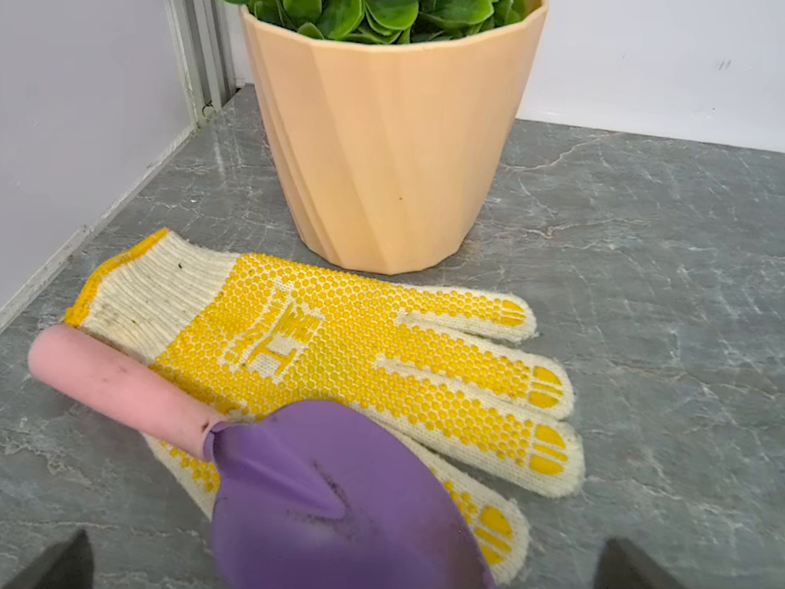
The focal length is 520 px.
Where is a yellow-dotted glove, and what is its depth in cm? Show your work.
Pixel: (252, 329)
Edge pixels: (161, 232), (580, 482)
Apparent span = sqrt((580 - 161)^2 + (482 - 232)^2) = 488 px
Real span ≈ 23.3 cm
Distance = focal length * real span / apparent span = 520 * 23.3 / 488 = 24.8 cm
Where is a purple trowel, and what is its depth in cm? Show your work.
Pixel: (349, 559)
Edge pixels: (212, 545), (357, 412)
Apparent span = sqrt((357 - 212)^2 + (545 - 412)^2) = 197 px
Real span ≈ 6.5 cm
Distance = focal length * real span / apparent span = 520 * 6.5 / 197 = 17.2 cm
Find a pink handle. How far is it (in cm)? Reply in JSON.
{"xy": [93, 373], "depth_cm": 21.5}
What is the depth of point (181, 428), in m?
0.193
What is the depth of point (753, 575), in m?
0.176
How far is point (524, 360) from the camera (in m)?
0.233
